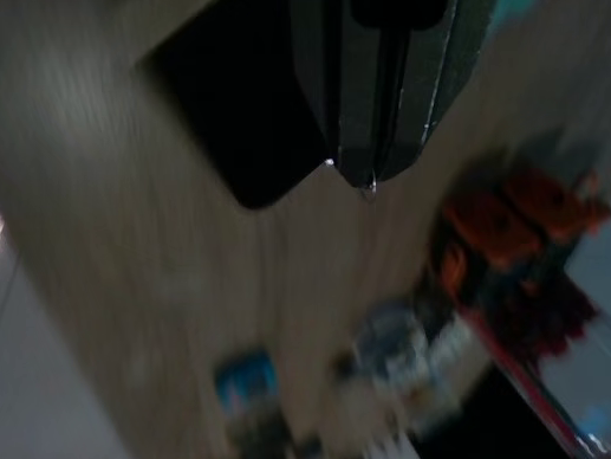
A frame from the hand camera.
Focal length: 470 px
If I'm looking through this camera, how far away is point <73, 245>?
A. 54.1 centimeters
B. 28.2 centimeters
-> B.
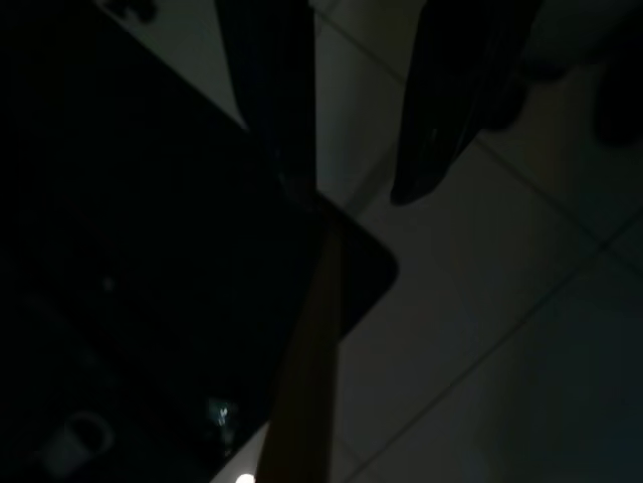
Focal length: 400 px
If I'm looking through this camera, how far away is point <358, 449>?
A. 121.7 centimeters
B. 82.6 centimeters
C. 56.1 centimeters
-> B.
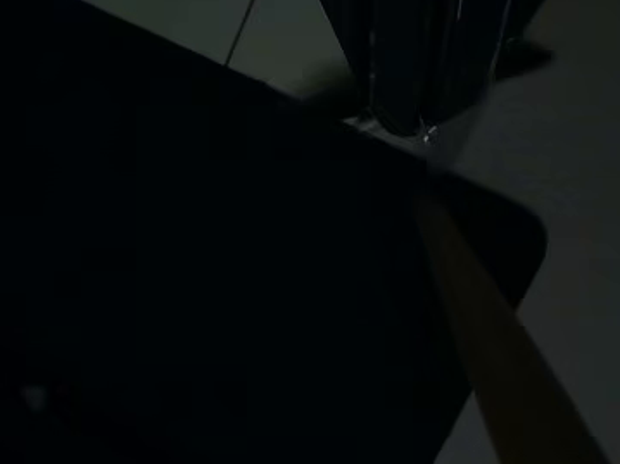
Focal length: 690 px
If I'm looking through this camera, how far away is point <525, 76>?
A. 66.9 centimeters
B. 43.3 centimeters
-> A.
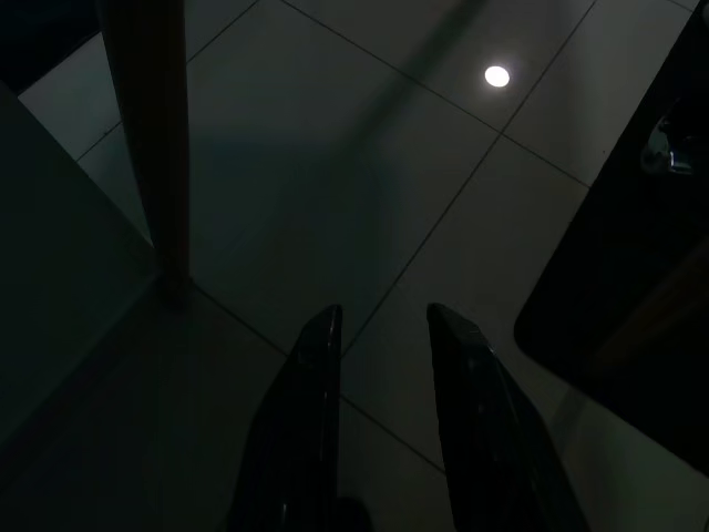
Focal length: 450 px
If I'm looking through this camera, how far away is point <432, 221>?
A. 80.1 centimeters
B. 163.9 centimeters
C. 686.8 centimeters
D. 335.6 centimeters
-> A.
